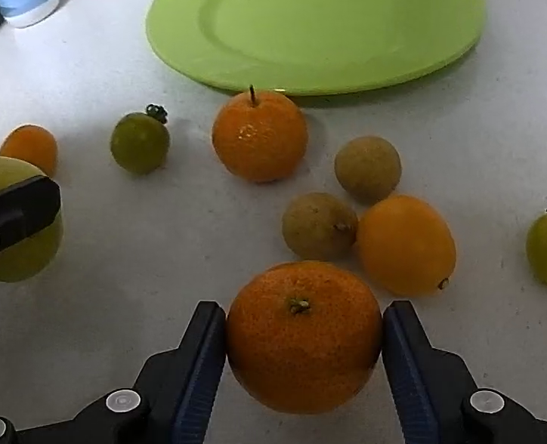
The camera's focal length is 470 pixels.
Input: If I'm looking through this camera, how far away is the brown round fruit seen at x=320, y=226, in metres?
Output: About 0.166 metres.
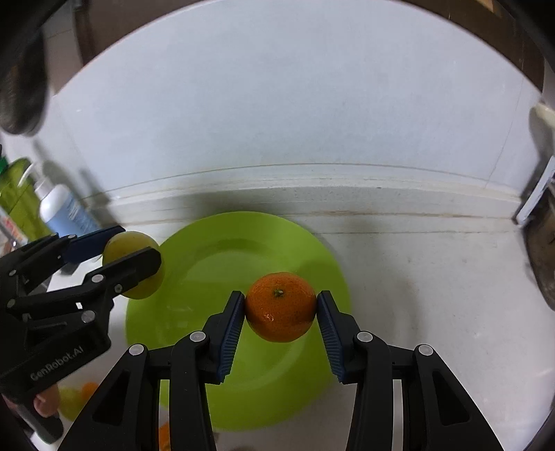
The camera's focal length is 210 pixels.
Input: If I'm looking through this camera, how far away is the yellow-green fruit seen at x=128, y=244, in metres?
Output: About 0.118 metres.
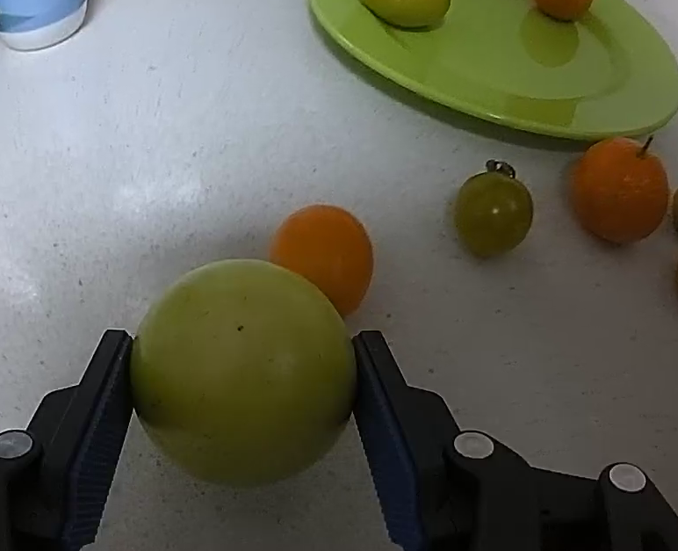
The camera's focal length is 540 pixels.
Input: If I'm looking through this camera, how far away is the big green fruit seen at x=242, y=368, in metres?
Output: About 0.092 metres.
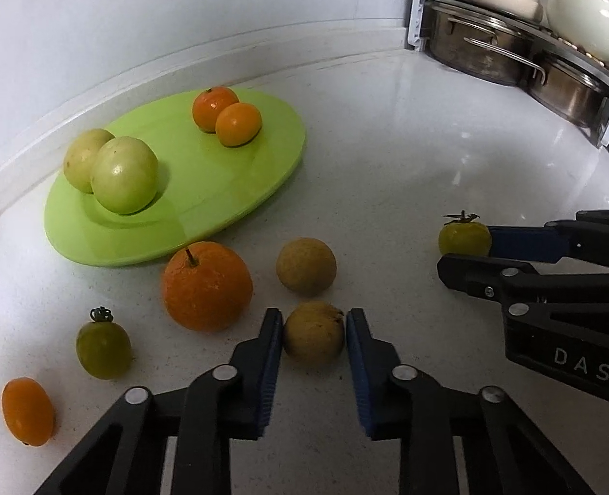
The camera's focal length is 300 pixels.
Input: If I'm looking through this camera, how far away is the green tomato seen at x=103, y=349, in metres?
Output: About 0.104 metres.
